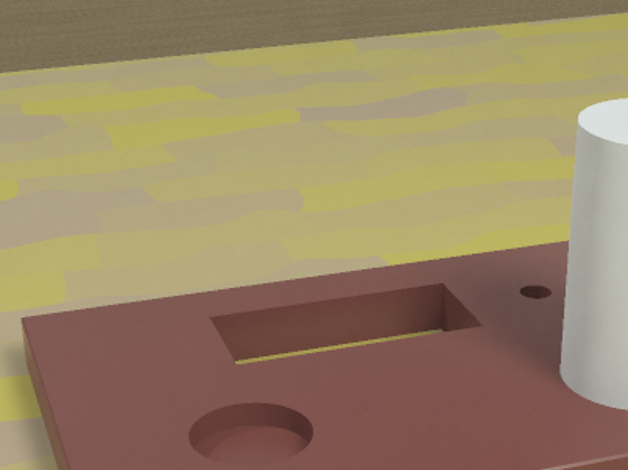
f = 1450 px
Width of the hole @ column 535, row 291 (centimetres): 0.8 cm
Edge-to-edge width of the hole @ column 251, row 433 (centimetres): 2.5 cm
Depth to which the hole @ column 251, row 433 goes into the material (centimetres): 0.5 cm
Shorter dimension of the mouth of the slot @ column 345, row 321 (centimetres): 2.5 cm
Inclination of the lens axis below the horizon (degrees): 23 degrees
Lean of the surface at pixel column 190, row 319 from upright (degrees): 90 degrees
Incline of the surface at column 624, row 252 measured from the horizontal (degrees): 90 degrees
